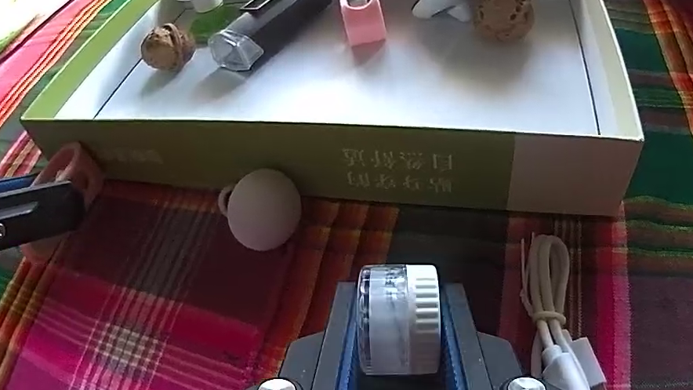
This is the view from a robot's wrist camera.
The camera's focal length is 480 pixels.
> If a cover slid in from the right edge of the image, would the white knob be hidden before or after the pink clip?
Before.
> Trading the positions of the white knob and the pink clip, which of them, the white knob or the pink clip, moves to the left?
The white knob.
